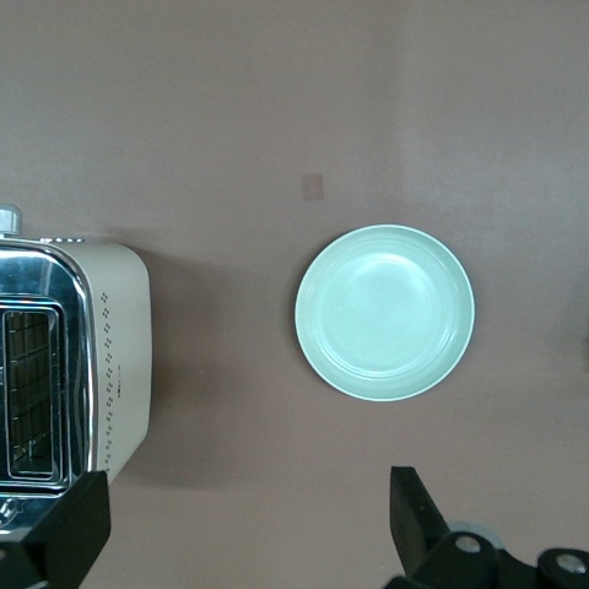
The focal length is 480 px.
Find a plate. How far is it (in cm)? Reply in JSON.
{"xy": [385, 301], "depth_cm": 54.4}
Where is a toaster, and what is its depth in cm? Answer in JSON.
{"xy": [61, 303], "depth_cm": 36.9}
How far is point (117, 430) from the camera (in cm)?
43.7
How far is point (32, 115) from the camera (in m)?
0.53
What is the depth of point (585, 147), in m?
0.53
